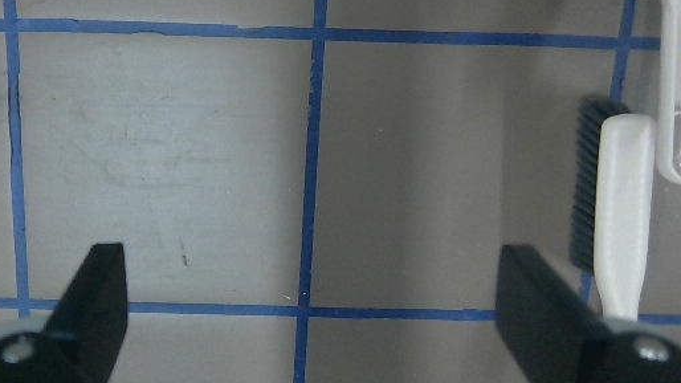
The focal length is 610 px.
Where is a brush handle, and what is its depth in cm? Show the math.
Pixel: (626, 149)
Edges: (595, 214), (649, 218)
Size in the image = √((649 − 595)² + (218 − 214)²) = 54 px
Real size ≈ 3.8 cm
Distance = focal length × real size / size in the image = 610 × 3.8 / 54 = 42.9 cm
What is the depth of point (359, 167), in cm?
48.9
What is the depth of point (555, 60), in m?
0.48
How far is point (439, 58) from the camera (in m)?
0.48
